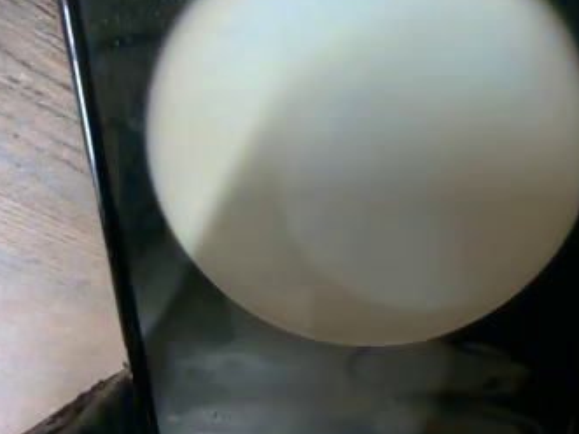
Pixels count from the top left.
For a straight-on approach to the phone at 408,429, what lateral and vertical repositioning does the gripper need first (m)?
right 0.007m, down 0.001m
